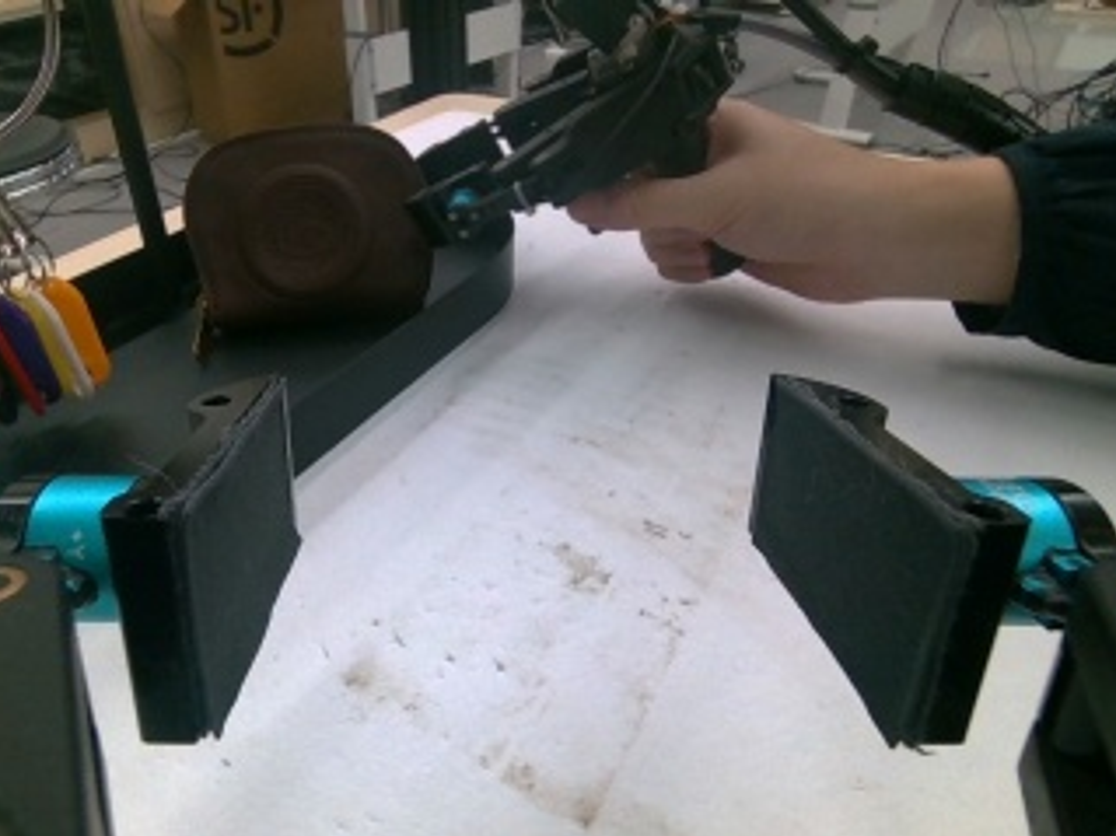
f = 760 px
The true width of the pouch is 96 mm.
